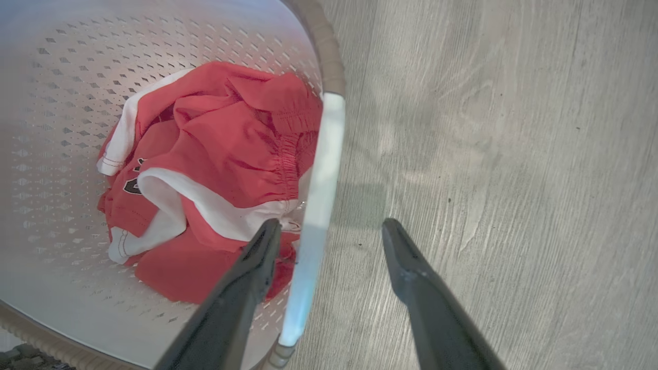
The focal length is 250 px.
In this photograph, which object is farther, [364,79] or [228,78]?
[364,79]

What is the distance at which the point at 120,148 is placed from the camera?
0.239 m

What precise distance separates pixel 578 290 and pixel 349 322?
0.218 m

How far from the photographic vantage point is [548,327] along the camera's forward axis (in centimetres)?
22.8

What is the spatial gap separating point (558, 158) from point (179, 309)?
0.365 m

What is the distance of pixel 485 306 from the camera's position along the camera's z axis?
0.239 m

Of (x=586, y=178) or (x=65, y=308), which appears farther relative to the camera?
(x=586, y=178)

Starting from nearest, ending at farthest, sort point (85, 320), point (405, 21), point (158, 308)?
point (85, 320) → point (158, 308) → point (405, 21)

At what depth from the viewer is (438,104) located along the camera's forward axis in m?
0.240

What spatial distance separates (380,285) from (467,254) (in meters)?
0.090

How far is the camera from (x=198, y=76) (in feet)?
0.682

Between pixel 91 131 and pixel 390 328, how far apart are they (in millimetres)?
363

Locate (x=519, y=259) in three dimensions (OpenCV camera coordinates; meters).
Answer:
(0.180, 0.071, 0.231)

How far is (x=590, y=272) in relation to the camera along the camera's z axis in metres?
0.219

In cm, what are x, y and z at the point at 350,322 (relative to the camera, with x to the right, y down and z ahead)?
(2.5, 14.7, 26.6)

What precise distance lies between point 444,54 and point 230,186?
23.0 centimetres

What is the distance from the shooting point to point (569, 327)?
22.4cm

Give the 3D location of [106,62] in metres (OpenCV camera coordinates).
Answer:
(-0.194, -0.106, 0.215)

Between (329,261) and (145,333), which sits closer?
(145,333)

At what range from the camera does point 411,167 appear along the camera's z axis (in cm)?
24.8

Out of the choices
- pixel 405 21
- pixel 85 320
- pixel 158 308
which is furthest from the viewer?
pixel 405 21

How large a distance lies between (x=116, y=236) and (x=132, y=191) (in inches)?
2.01

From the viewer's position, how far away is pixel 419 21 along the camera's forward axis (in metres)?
0.240
